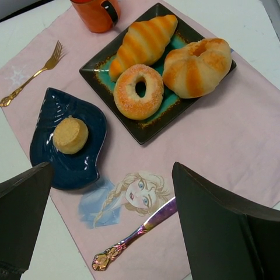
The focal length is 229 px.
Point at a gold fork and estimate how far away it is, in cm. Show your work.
Pixel: (30, 79)
Edge pixels: (5, 106), (62, 46)
Span in the image = √((62 − 5)² + (106 − 46)²) = 83 px
Actual span ≈ 19.0 cm
Depth = focal length × actual span / span in the image = 229 × 19.0 / 83 = 52.4 cm
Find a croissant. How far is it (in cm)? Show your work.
Pixel: (143, 40)
Edge pixels: (123, 38), (161, 57)
Span in the image = √((161 − 123)² + (57 − 38)²) = 42 px
Actual span ≈ 7.5 cm
Depth = focal length × actual span / span in the image = 229 × 7.5 / 42 = 40.9 cm
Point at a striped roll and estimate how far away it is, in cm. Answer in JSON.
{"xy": [196, 65], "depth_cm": 33.4}
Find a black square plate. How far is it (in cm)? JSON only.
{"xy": [140, 132], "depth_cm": 39.0}
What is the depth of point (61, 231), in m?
0.404
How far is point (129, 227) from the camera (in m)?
0.370
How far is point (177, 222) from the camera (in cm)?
35.1
